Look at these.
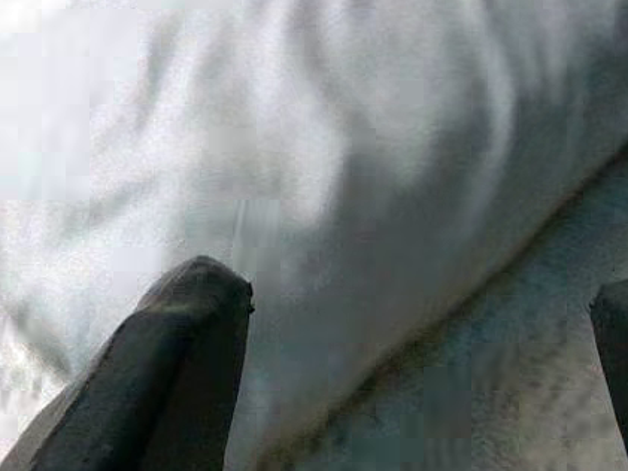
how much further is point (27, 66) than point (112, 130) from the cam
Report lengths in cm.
6.7 centimeters
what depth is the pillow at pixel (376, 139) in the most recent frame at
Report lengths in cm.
25.8 centimeters
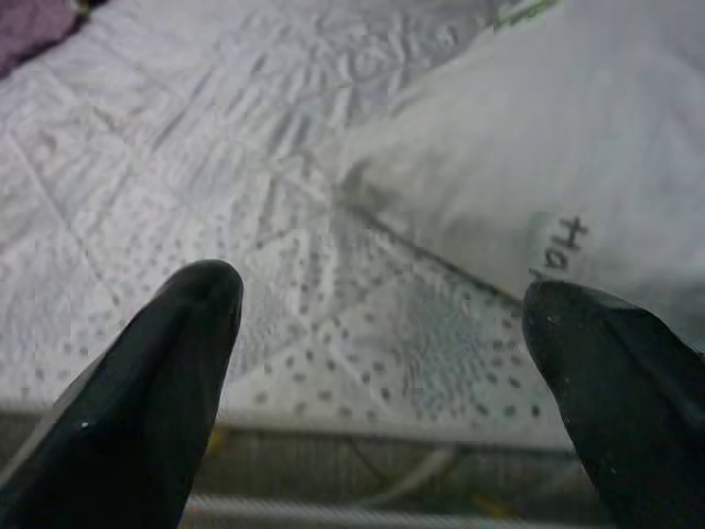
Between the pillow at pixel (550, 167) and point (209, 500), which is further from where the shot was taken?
Point (209, 500)
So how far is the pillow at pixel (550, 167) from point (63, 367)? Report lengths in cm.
35.9 centimeters
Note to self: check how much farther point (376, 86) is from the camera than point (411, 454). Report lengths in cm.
33.2 centimeters
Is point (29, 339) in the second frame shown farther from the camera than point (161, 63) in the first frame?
Yes
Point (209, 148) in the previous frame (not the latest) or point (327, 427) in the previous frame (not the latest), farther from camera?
Point (327, 427) in the previous frame (not the latest)
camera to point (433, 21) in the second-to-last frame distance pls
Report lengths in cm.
31.1 centimeters
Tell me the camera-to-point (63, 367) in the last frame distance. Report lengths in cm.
32.1 centimeters
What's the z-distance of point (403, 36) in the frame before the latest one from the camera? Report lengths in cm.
30.1 centimeters
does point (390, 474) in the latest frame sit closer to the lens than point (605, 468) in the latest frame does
No
